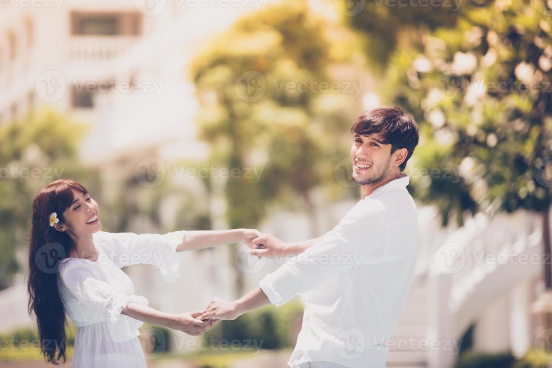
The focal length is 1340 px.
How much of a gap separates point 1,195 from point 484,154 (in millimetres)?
16385

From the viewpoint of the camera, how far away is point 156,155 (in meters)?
29.5

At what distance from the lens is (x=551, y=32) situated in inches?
496

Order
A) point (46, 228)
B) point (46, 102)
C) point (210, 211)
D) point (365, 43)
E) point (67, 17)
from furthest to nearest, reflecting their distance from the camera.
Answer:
point (67, 17) → point (46, 102) → point (210, 211) → point (365, 43) → point (46, 228)

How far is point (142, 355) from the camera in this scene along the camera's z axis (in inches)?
240

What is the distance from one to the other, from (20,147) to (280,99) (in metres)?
7.49

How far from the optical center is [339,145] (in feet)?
79.3

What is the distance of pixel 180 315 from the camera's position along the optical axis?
572 cm

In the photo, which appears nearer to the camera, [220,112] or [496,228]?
[496,228]

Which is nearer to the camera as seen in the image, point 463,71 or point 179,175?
point 463,71

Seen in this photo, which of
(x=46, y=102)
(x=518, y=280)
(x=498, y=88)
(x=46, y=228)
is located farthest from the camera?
(x=46, y=102)

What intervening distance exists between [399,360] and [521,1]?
570cm

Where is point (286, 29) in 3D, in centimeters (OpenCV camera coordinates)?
(20, -290, 2510)

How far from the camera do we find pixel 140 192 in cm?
2852

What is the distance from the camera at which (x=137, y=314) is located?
18.2 ft

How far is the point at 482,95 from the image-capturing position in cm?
1409

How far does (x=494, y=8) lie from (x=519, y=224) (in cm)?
440

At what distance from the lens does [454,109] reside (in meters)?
13.9

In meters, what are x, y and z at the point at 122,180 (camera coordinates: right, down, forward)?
(-3.66, -0.09, 31.92)

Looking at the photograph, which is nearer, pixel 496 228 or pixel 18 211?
pixel 496 228

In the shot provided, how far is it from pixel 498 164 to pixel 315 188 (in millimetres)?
12376

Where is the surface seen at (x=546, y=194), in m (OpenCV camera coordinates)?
(2.72, 0.10, 13.38)

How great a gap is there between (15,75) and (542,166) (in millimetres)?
27809
